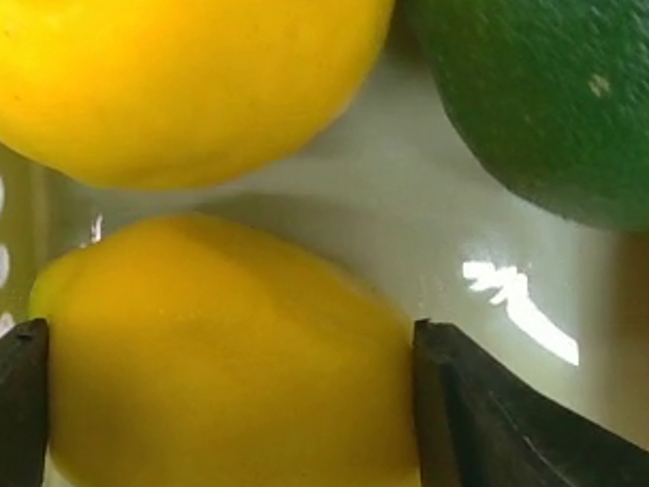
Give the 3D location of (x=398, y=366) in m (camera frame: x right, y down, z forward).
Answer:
(0.012, 0.020, 0.139)

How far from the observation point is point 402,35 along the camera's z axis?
17.3 cm

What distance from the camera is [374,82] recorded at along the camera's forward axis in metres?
0.178

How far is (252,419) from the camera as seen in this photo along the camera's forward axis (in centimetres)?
13.0

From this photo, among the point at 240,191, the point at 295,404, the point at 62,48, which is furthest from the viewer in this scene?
the point at 240,191

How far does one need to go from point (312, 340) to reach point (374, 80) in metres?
0.068

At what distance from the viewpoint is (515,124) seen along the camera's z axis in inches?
4.91

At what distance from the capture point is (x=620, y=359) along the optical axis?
19.5 centimetres

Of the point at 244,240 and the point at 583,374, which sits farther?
the point at 583,374

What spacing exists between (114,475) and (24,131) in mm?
57

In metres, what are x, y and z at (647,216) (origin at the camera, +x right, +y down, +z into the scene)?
(0.050, -0.004, 0.132)

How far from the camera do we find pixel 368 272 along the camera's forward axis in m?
0.191

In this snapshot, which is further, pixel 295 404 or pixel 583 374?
pixel 583 374

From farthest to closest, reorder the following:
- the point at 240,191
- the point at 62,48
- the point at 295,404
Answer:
1. the point at 240,191
2. the point at 295,404
3. the point at 62,48

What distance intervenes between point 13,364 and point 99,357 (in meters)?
0.016

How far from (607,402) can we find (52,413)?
5.07 inches

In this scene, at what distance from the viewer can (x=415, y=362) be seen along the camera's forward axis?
142 mm

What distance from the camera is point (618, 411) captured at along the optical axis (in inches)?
7.84

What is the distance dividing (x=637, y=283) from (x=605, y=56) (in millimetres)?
90

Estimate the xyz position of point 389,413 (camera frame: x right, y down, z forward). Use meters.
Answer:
(0.010, 0.027, 0.137)

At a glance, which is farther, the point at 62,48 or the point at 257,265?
the point at 257,265

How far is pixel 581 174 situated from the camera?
0.413ft
